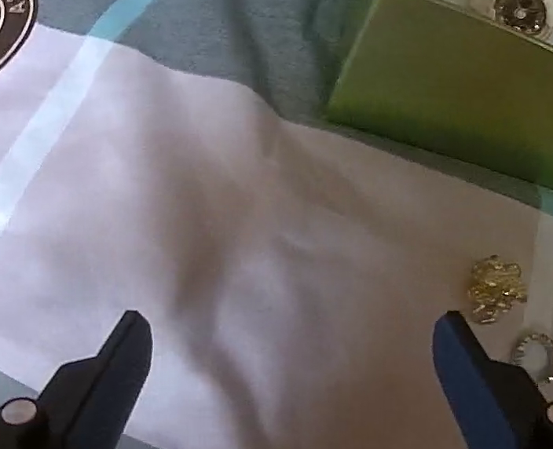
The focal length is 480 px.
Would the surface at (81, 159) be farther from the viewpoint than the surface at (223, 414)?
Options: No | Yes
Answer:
Yes
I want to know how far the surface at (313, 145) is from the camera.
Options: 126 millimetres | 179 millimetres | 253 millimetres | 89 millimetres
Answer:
179 millimetres
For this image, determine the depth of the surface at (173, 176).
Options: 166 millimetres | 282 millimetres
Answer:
166 millimetres
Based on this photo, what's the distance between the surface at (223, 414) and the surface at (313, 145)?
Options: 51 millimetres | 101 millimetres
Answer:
101 millimetres
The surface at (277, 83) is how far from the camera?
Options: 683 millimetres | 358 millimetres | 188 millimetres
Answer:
188 millimetres
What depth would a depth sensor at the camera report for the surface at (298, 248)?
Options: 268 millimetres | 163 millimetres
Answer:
163 millimetres
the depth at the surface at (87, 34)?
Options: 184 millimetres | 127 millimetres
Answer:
184 millimetres
